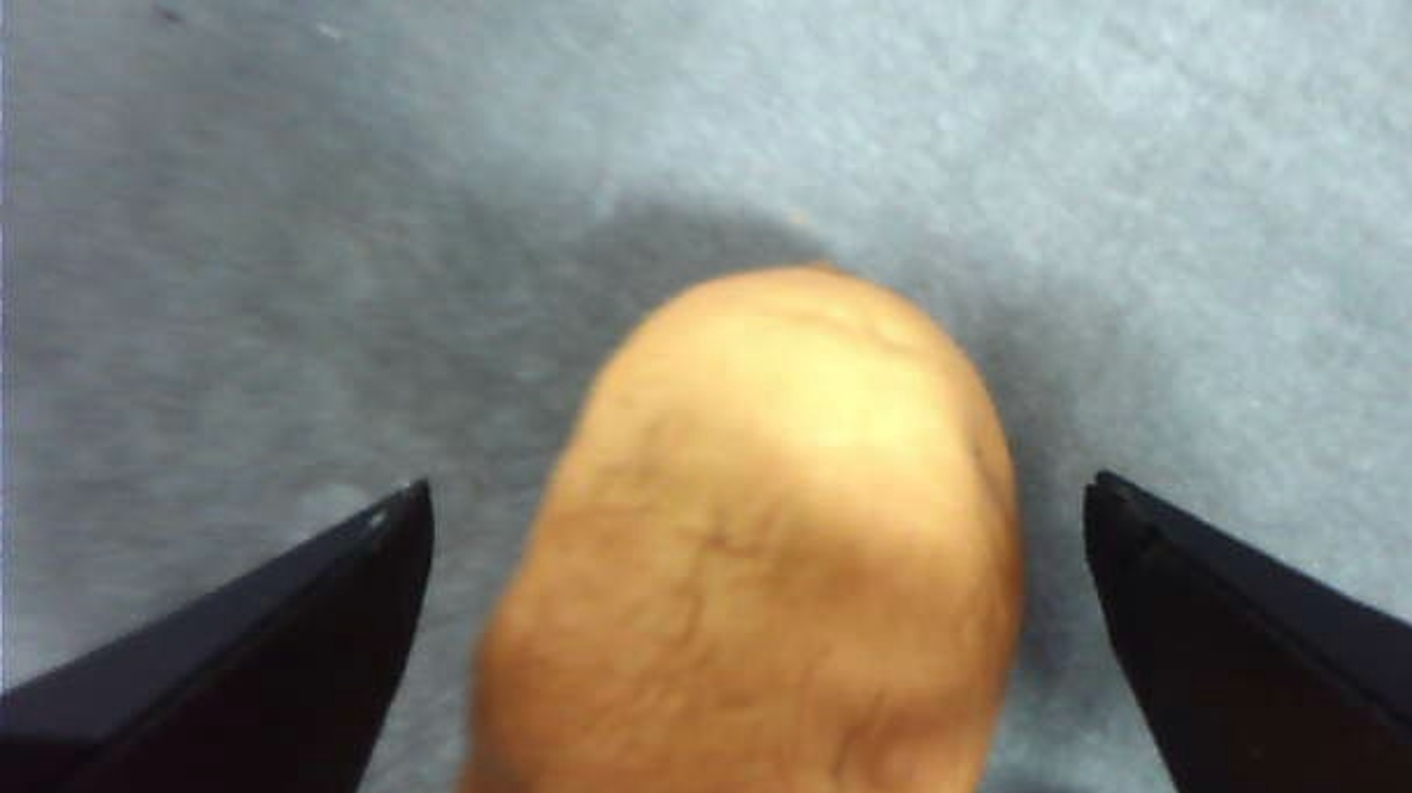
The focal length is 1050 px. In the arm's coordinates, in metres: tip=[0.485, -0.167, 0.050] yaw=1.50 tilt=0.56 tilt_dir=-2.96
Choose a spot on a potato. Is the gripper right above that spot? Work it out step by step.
Potato: at (768, 580)
Spot straight below the gripper: (761, 512)
Error right in the picture ≈ 0.003 m
Error up in the picture ≈ -0.006 m
Picture right, in the arm's axes = (cos(yaw), sin(yaw)) = (cos(1.50), sin(1.50)) = (0.071, 0.997)
Picture up, in the arm's axes = (-sin(yaw), cos(yaw)) = (-0.997, 0.071)
Move = error right × picture right + error up × picture up = 0.003 × (0.071, 0.997) + (-0.006) × (-0.997, 0.071) = (0.006, 0.003) m
New position = tip + move = (0.485, -0.167) + (0.006, 0.003) = (0.491, -0.164) m
Length of the move = √(0.006² + 0.003²) = 0.007 m
Lined up (within 0.02 m)? 0.007 < 0.02, so yes
